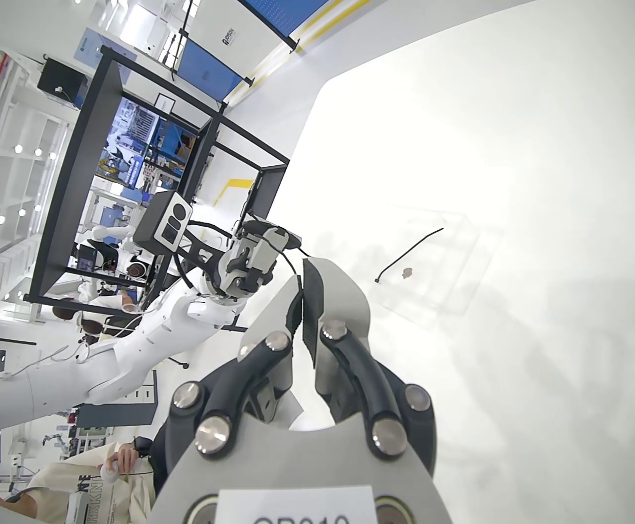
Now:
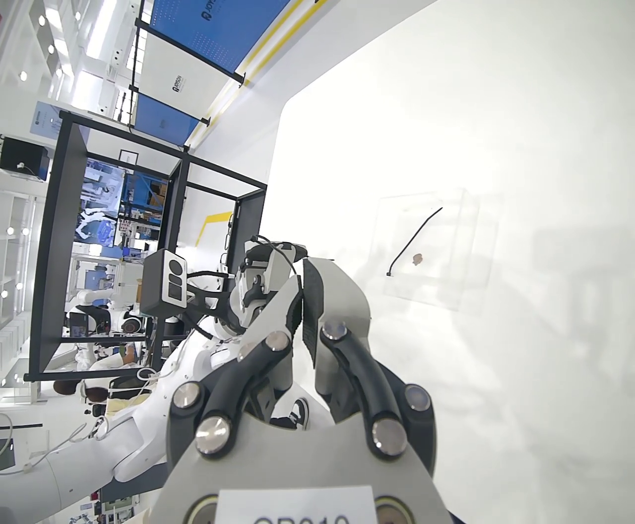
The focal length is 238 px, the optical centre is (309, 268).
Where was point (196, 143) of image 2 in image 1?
[235, 102]
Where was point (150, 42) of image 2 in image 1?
out of view
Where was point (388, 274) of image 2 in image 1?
[376, 280]
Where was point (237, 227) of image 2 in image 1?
[255, 197]
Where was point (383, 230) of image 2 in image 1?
[382, 235]
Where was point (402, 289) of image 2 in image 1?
[386, 298]
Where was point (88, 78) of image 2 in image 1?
[141, 12]
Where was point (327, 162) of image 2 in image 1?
[348, 153]
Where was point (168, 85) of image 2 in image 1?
[219, 36]
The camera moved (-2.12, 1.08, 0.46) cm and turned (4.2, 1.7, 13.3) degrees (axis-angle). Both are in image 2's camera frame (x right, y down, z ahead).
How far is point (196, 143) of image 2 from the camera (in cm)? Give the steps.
Same point in image 1: (235, 102)
Lens distortion: too large to triangulate
Estimated depth ≈ 415.1 cm
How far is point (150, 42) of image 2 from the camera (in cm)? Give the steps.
Same point in image 1: out of view, so can't triangulate
Estimated depth ≈ 225.7 cm
